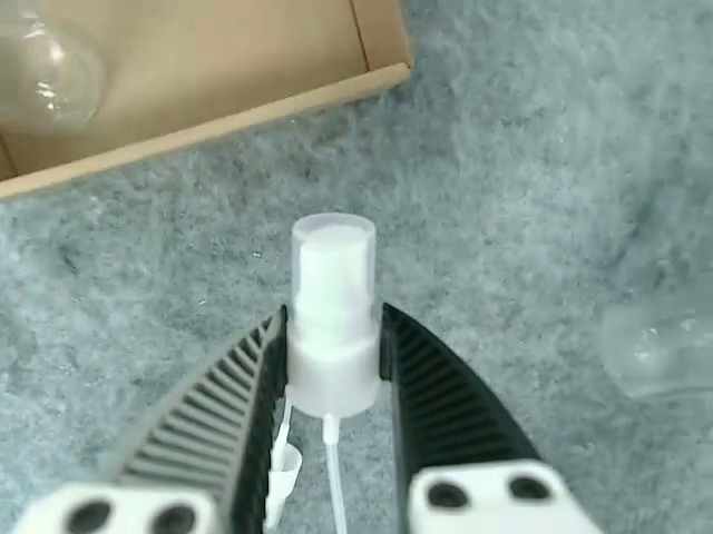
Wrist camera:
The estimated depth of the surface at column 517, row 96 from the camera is 22.0 cm.
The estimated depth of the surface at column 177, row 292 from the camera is 21.6 cm.
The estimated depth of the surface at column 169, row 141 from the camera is 16.3 cm.
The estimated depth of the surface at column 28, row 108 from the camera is 18.6 cm.
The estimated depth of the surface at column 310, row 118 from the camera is 20.7 cm.
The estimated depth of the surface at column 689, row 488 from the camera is 30.0 cm.
